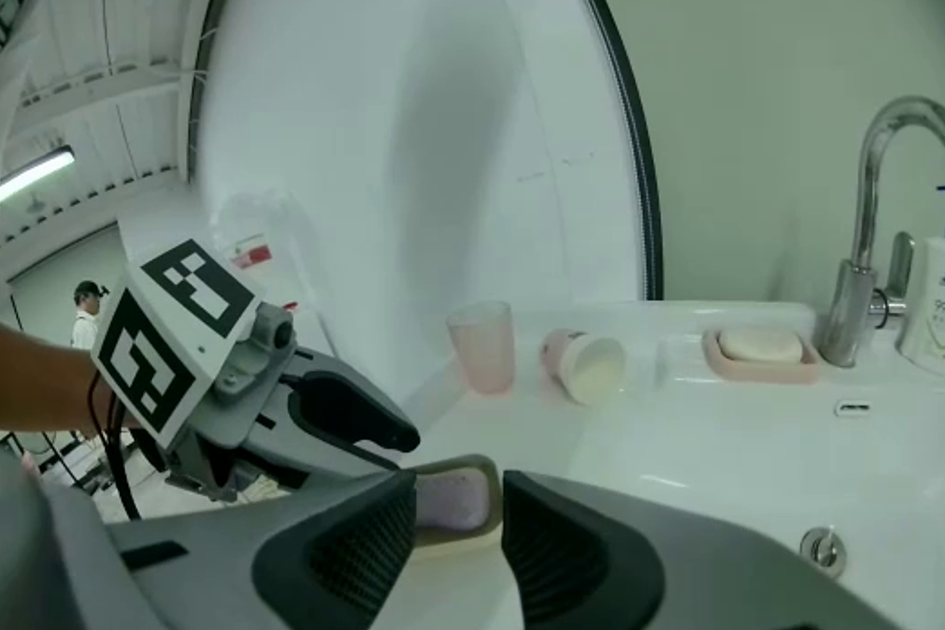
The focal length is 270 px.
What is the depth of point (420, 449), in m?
0.279
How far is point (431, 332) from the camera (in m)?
0.644
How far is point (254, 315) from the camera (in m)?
0.135
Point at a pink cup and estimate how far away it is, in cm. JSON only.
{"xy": [478, 328], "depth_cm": 28.8}
